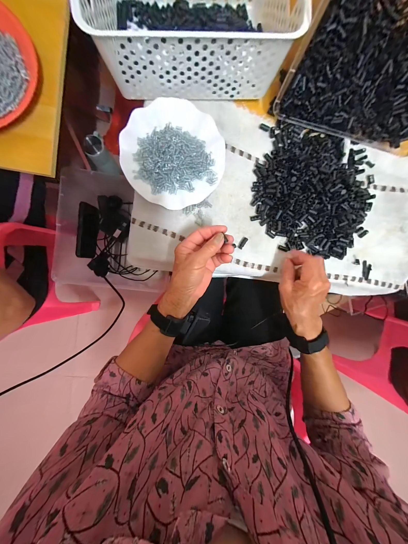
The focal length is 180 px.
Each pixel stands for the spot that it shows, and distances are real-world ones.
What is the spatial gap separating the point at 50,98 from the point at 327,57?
44.9 centimetres

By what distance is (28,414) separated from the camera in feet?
3.642

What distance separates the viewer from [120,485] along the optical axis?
16.3 cm

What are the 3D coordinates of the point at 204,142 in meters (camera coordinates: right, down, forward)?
(0.001, -0.243, 0.346)

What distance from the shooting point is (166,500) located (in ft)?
0.533

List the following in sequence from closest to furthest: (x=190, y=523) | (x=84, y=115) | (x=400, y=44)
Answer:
(x=190, y=523)
(x=400, y=44)
(x=84, y=115)

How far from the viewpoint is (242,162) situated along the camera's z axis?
366 mm

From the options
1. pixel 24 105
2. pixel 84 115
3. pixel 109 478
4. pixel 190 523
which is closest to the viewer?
pixel 190 523

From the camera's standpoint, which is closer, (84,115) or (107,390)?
(107,390)

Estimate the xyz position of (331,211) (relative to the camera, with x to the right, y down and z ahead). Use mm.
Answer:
(245, -116, 352)

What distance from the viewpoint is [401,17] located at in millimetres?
304

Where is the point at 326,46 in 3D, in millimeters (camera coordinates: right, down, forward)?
(197, -362, 295)

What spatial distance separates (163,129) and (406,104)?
0.465 metres

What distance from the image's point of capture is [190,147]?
1.110ft

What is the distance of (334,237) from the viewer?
36.8cm

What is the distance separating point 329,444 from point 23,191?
0.764 m

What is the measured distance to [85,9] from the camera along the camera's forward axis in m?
0.241

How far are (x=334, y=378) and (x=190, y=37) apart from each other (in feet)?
1.862

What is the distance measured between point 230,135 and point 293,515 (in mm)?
526

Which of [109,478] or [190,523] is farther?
[109,478]

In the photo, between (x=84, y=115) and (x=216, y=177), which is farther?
(x=84, y=115)

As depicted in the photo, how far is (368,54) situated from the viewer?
12.75 inches

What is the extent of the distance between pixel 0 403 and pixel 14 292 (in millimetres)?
1294
